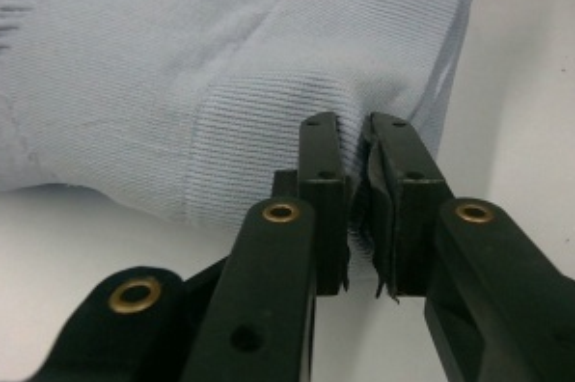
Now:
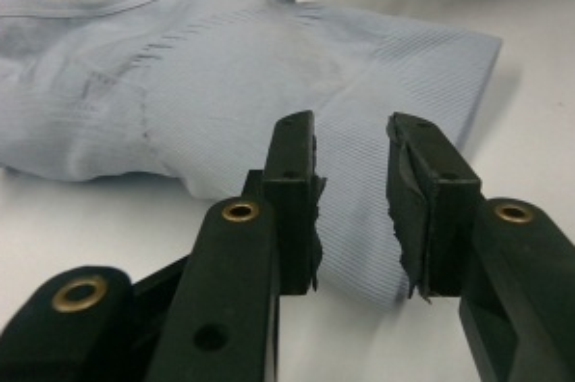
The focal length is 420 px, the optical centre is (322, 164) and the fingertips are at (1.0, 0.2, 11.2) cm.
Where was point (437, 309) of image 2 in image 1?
[404, 309]
